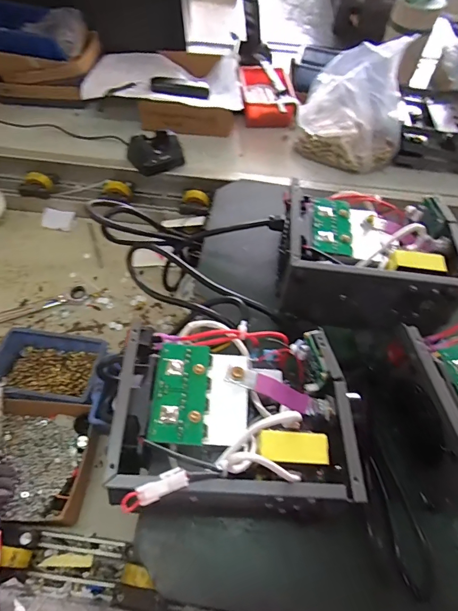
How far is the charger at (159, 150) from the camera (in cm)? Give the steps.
Edge pixels: (127, 159), (182, 147)
Physical span ≈ 9.8 cm
Span in pixels = sqrt((182 - 127)^2 + (159 - 147)^2) = 56 px
Focal length ≈ 390 px
Distance = focal length * physical span / span in pixels = 390 * 9.8 / 56 = 68.3 cm
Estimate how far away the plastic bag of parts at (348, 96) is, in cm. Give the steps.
Edge pixels: (362, 43), (362, 174)
Physical span ≈ 21.9 cm
Span in pixels = 174 - 43 = 131 px
Distance = focal length * physical span / span in pixels = 390 * 21.9 / 131 = 65.2 cm
